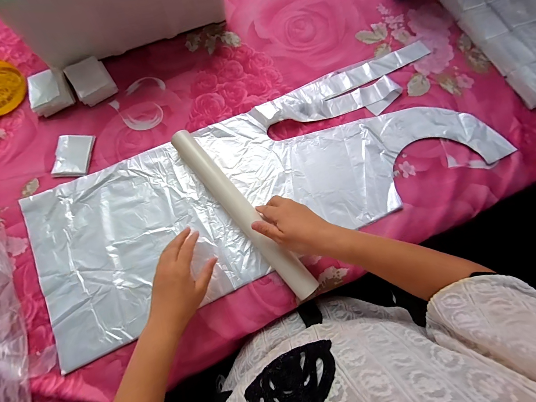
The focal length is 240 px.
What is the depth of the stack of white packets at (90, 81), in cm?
50.2
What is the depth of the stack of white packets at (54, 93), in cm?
48.4
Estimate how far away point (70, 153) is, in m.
0.462
